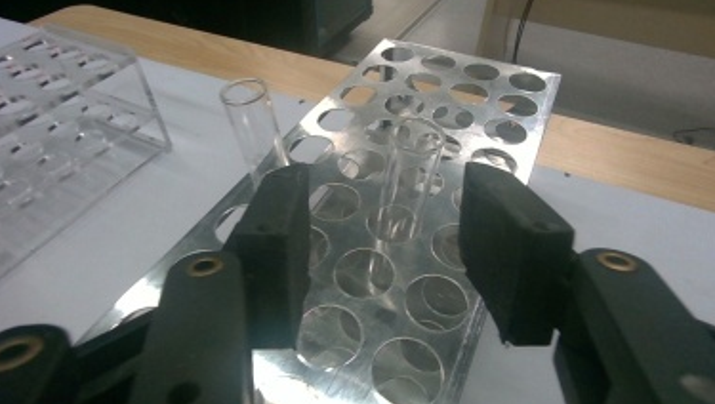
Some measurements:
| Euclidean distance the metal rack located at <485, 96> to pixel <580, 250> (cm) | 10.3 |
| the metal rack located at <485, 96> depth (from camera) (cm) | 20.7 |
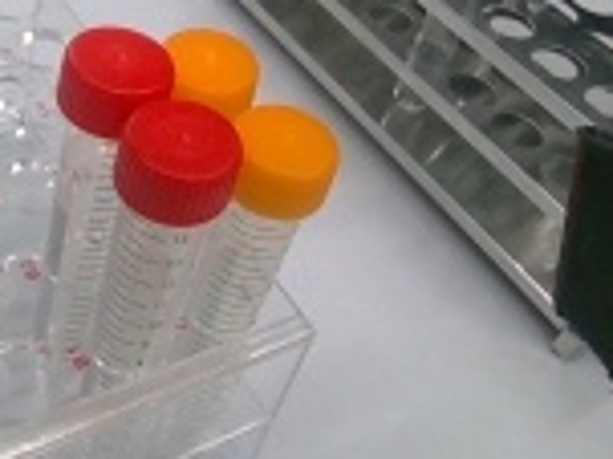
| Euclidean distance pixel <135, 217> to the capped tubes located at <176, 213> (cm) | 0.9 |
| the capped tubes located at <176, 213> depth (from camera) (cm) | 14.4 |
